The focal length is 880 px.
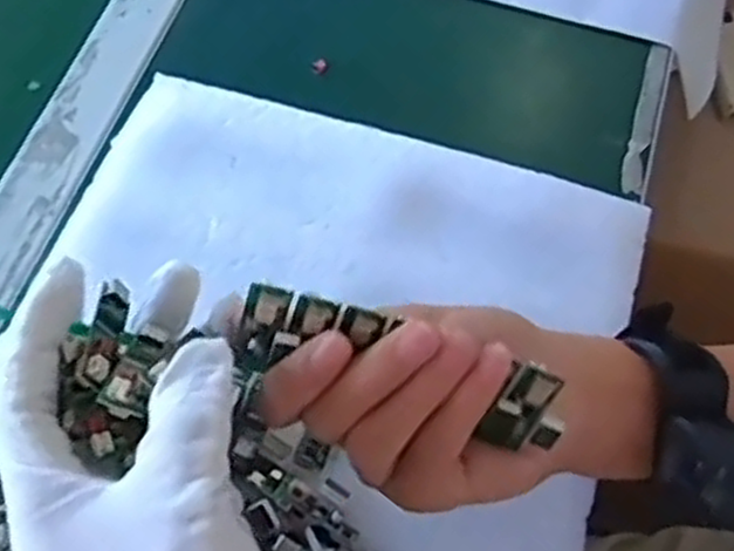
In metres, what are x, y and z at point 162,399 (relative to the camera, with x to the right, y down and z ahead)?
(-0.061, 0.037, 0.272)

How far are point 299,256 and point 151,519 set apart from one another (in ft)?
0.676

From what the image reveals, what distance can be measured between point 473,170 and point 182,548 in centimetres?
26.9

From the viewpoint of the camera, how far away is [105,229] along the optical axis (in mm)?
442

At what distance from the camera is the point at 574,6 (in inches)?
21.32

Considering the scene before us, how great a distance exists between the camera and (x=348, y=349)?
0.941ft

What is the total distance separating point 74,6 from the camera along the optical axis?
1.822 feet

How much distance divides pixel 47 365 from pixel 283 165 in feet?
0.678

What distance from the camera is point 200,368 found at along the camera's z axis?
0.909ft

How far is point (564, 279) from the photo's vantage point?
431mm

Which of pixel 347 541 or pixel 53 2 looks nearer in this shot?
pixel 347 541

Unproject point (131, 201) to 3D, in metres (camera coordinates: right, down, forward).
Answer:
(-0.118, -0.038, 0.452)

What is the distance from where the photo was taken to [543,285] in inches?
16.94

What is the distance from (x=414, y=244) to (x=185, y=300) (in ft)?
0.508

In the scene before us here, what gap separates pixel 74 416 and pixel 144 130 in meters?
0.220

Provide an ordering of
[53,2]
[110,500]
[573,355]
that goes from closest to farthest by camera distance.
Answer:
[110,500] < [573,355] < [53,2]

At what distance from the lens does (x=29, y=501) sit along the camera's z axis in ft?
0.874

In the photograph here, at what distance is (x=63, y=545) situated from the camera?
25.9 centimetres

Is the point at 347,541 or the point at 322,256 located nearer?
the point at 347,541

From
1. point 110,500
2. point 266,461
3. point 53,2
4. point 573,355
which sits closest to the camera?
point 110,500

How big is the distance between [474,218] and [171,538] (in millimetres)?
248

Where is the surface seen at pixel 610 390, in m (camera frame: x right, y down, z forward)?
(0.096, 0.045, 0.344)

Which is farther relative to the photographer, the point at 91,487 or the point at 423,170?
the point at 423,170
